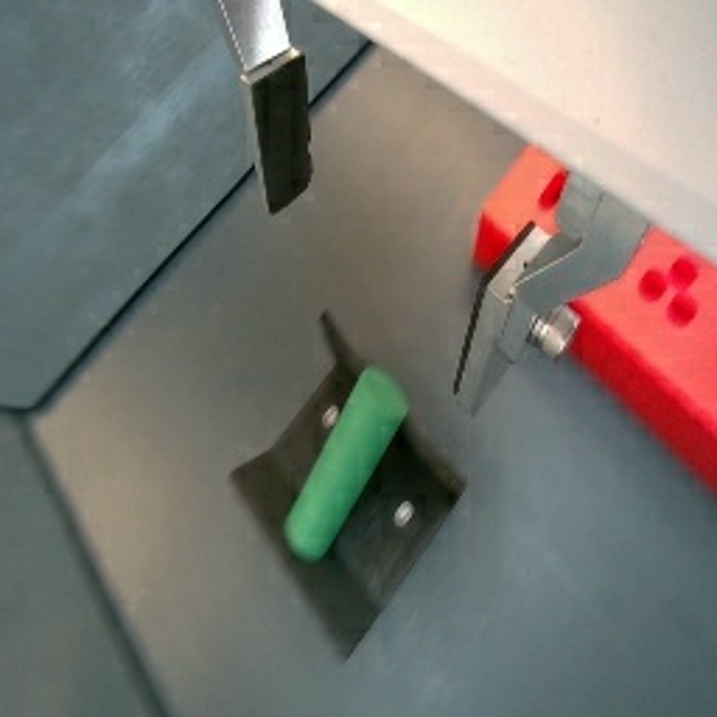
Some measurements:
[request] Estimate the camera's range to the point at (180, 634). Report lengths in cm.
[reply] 31.6 centimeters.
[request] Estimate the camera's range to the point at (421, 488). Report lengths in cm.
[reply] 31.2 centimeters.
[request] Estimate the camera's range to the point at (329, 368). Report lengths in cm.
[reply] 35.3 centimeters.
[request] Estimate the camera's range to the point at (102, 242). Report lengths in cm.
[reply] 37.3 centimeters.
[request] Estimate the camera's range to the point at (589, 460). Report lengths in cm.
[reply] 30.9 centimeters.
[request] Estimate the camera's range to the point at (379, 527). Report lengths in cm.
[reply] 30.9 centimeters.
